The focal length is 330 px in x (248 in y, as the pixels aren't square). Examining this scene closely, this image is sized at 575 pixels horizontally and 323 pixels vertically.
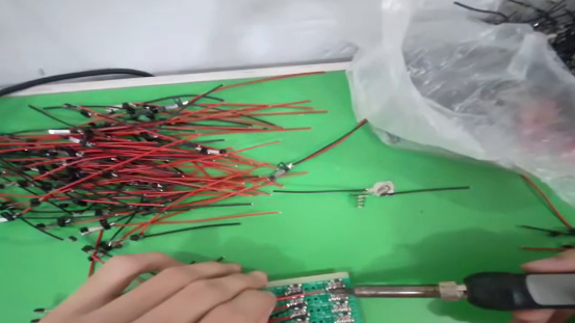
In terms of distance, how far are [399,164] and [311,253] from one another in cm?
9.4

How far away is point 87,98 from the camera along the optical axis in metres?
0.229

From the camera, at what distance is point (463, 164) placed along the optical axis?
0.727ft

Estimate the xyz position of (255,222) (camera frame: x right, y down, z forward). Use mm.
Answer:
(-19, 49, 194)

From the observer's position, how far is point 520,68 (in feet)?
0.597

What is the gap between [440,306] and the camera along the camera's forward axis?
0.571ft

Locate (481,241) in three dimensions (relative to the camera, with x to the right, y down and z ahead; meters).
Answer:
(0.117, 0.065, 0.196)

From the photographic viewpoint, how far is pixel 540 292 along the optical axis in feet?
0.425

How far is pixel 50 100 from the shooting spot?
0.227 metres

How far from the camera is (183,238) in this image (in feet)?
0.615

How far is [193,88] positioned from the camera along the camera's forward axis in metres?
0.232

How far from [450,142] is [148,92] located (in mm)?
184

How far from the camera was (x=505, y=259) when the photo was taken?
7.51 inches

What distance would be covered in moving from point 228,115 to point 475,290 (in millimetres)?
188

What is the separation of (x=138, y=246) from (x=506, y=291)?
0.622ft

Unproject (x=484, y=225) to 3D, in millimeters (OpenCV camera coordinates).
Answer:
(120, 52, 201)
